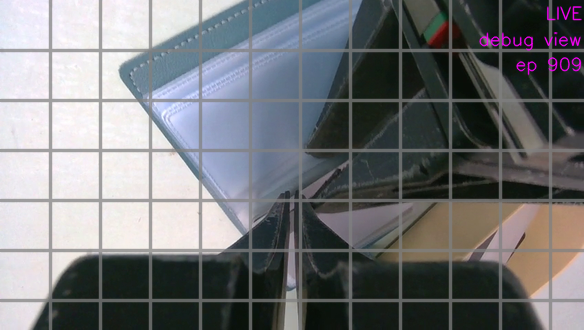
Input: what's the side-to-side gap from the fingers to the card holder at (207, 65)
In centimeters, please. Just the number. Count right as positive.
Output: -3.5
